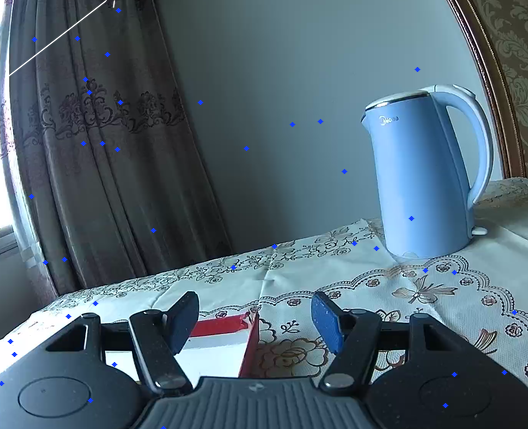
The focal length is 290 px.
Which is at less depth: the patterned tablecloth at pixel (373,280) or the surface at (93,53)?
The patterned tablecloth at pixel (373,280)
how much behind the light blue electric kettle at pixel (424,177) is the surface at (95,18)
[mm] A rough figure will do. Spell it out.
Five hundred seventy-two millimetres
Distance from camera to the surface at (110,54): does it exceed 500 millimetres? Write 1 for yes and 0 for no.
1
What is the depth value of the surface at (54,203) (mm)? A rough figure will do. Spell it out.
Seven hundred fifty-six millimetres
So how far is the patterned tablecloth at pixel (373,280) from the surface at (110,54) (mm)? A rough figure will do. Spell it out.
One thousand three hundred nineteen millimetres
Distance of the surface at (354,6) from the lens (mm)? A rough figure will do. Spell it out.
Seven hundred ninety-one millimetres
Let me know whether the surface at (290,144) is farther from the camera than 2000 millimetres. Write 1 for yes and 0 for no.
0
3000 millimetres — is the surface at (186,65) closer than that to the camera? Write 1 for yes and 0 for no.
1
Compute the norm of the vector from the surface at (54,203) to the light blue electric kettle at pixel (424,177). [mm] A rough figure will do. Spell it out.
Nine hundred ninety-three millimetres
